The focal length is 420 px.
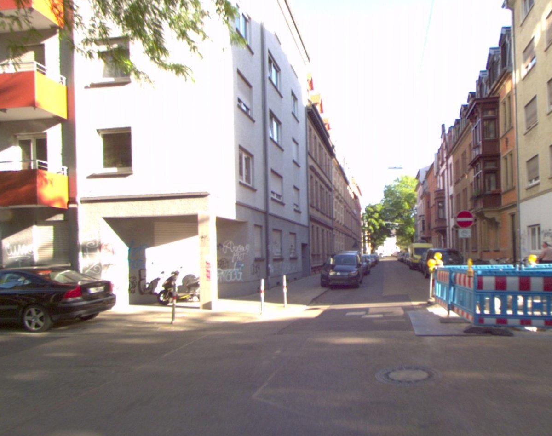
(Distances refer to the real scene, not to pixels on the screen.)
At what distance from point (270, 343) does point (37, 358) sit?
4212 millimetres

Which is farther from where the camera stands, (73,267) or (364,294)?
(364,294)

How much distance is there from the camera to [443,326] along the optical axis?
363 inches

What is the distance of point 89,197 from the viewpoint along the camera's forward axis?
13.8 meters

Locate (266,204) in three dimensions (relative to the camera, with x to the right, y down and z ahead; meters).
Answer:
(-0.28, -0.53, 18.32)

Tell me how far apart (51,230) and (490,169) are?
24.0 m

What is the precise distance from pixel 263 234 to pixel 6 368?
11.1 metres

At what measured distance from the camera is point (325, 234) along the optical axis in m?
35.0

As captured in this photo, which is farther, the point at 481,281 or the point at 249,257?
the point at 249,257

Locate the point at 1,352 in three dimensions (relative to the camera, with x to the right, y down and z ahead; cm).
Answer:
(-525, 267, 887)

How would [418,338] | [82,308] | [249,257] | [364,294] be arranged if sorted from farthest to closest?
[364,294]
[249,257]
[82,308]
[418,338]

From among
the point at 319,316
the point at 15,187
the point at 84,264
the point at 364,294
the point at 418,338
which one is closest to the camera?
the point at 418,338

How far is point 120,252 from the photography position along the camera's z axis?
45.4 feet

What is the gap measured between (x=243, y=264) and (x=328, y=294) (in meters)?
4.06

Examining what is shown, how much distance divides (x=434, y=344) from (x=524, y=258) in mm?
15822

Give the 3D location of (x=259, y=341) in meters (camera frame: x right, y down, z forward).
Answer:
(-0.27, 2.43, 8.18)

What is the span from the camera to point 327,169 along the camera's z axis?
1500 inches

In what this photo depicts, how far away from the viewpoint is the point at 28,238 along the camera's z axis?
14.2 metres

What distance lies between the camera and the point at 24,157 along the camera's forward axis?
51.4 ft

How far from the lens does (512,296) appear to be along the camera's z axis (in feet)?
21.6

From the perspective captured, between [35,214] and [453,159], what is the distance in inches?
1493

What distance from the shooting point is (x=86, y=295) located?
1032 cm
